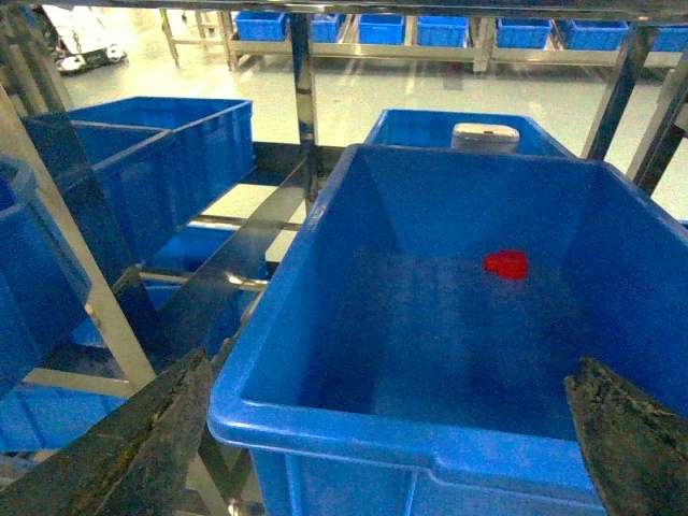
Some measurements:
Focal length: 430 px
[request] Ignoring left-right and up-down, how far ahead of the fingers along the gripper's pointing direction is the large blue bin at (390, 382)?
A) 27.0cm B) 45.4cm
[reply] A)
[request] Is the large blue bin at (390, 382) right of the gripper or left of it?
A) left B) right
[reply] B)
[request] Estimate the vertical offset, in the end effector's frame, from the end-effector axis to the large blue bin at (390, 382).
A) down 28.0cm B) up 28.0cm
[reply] A)
